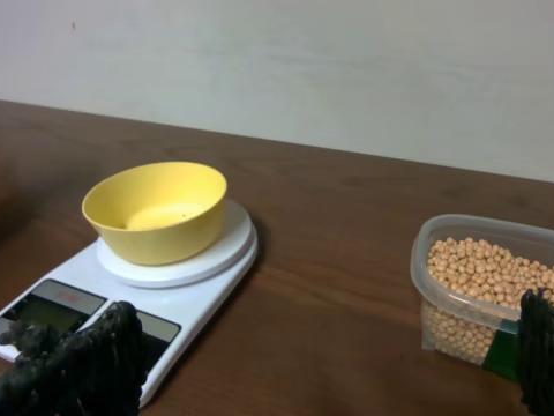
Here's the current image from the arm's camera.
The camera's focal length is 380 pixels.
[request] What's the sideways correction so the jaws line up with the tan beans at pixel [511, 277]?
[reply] 14.0 cm right, roughly.
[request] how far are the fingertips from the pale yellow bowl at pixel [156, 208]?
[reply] Looks like 32.1 cm.
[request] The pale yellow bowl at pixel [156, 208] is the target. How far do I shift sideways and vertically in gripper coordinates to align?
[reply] Move 16.6 cm left and 8.4 cm down.
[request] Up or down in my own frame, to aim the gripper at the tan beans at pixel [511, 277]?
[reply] You'd move down.
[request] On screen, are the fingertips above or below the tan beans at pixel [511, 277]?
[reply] The fingertips appear below the tan beans at pixel [511, 277] in the picture.
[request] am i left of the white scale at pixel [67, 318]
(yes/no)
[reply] no
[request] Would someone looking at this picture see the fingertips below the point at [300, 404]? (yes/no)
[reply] No.
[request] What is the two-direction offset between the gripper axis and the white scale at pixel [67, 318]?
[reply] It's 20.1 cm left and 12.9 cm down.
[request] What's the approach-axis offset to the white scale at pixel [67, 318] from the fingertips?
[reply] Roughly 15.4 cm.
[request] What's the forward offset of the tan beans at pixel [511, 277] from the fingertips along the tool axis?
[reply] Around 16.1 cm forward.
